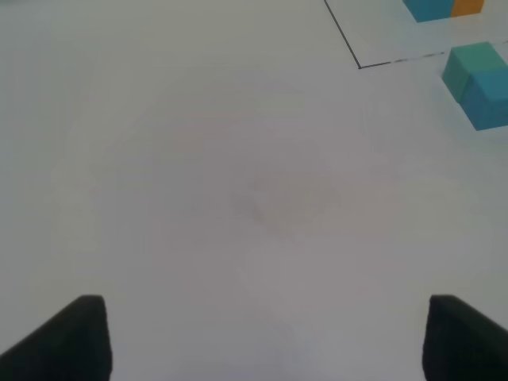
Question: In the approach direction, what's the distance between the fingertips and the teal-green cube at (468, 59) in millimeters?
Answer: approximately 390 mm

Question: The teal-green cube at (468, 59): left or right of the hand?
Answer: right

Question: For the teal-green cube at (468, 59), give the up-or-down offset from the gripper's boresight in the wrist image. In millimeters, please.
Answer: up: 9 mm

